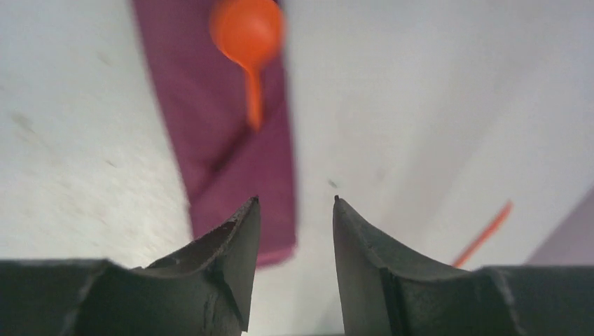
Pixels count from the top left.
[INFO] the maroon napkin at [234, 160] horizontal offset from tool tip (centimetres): 4.7 to the left
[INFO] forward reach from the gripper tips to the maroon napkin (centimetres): 6.7
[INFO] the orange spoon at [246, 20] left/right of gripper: left
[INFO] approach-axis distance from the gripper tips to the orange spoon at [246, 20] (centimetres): 9.3
